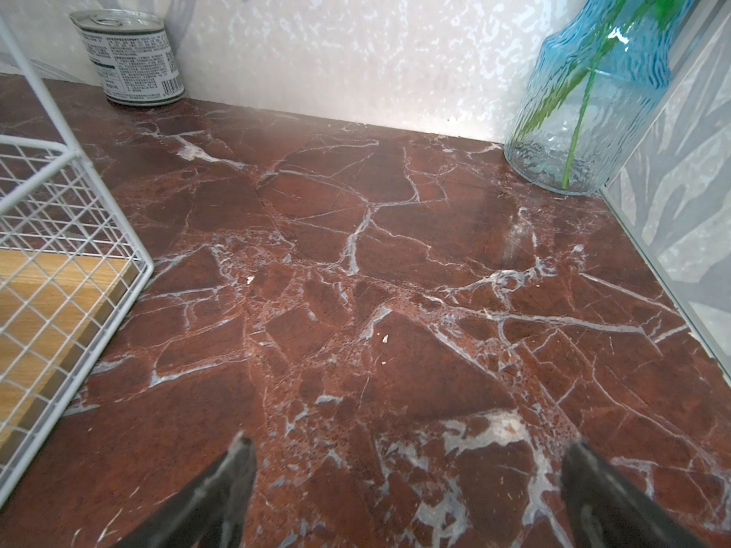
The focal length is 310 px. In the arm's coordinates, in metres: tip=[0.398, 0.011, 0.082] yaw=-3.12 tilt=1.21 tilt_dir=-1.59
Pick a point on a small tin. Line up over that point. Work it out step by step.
Small tin: pixel (126, 42)
Spot straight below the gripper: (390, 499)
Gap right in the image ≈ -0.270 m
Gap up in the image ≈ 0.322 m
Image right, in the arm's axes = (cos(yaw), sin(yaw)) = (cos(-3.12), sin(-3.12)) = (-1.000, -0.022)
Image up, in the arm's axes = (-sin(yaw), cos(yaw)) = (0.022, -1.000)
Move = gap right × image right + gap up × image up = -0.270 × (-1.000, -0.022) + 0.322 × (0.022, -1.000) = (0.277, -0.316) m
Goal = tip + move = (0.398, 0.011) + (0.277, -0.316) = (0.675, -0.305) m
Length of the move = √(0.277² + (-0.316)²) = 0.420 m
Already lined up (within 0.02 m)? 0.420 ≥ 0.02, so no
